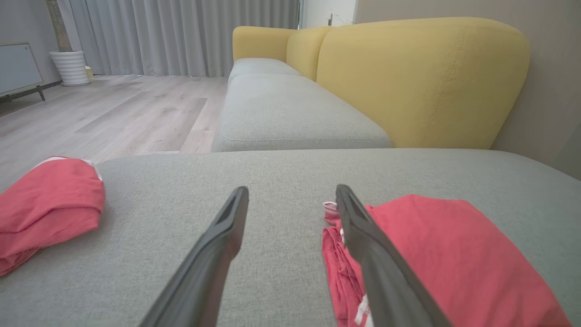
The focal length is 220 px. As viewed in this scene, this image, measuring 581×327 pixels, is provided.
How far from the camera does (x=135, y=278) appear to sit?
210mm

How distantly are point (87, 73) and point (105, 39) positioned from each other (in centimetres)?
73.1

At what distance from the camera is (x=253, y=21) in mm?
3233

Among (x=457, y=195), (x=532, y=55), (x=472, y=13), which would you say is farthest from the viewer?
(x=472, y=13)

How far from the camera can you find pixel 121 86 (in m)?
2.59

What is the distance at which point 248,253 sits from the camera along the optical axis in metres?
0.24

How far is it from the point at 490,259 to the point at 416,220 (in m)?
0.08

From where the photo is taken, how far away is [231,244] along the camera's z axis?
0.08 meters

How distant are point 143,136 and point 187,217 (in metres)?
1.42

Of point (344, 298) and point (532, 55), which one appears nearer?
point (344, 298)

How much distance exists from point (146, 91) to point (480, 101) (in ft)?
9.58

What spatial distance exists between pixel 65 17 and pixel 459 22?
13.569ft

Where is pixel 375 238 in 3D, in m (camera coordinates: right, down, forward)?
(0.028, 0.022, 0.074)

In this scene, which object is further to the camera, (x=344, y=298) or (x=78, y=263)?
(x=78, y=263)

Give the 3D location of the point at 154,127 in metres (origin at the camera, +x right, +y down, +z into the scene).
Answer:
(-0.960, -0.325, 1.537)

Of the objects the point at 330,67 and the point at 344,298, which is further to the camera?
the point at 330,67

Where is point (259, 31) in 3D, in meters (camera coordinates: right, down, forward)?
(-0.365, -1.657, 2.548)

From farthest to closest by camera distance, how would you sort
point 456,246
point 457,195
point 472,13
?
point 472,13, point 457,195, point 456,246

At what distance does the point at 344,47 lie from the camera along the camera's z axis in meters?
1.14

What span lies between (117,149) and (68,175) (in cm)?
121.7

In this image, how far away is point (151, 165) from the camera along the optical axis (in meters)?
0.40

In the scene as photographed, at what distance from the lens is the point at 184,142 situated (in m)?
1.36

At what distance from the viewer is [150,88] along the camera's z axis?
8.299 ft
